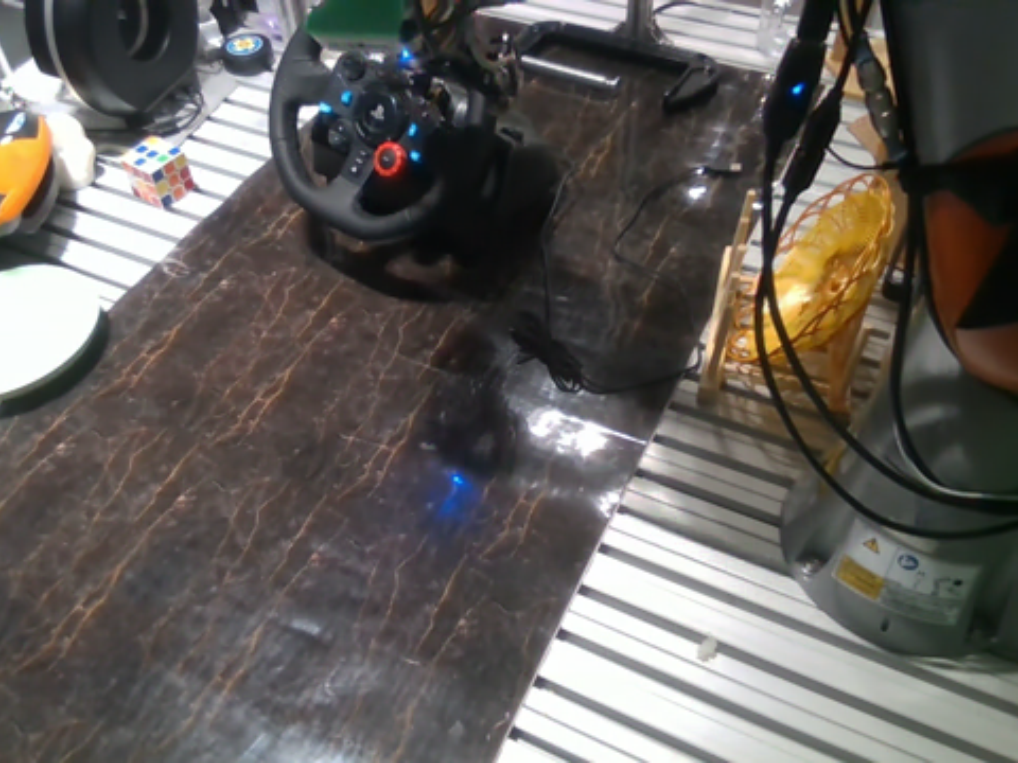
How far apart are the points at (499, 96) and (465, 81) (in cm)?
3.9
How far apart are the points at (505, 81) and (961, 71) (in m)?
0.465
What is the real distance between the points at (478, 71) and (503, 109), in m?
0.053
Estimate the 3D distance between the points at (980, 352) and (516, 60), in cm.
50.0
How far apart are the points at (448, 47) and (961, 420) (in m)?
0.497
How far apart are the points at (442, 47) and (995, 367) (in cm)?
50.3
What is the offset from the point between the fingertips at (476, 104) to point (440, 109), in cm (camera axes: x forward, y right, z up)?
0.1, -3.5, -0.4
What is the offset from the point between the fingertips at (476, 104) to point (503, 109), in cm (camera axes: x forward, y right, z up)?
-2.8, 2.6, -1.2
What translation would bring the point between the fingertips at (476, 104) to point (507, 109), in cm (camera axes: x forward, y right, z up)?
-2.5, 3.1, -1.1
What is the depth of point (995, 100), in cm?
45.6
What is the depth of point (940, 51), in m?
0.466
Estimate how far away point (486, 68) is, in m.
0.879
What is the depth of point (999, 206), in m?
0.470
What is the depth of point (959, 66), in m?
0.461
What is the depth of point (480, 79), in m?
0.874
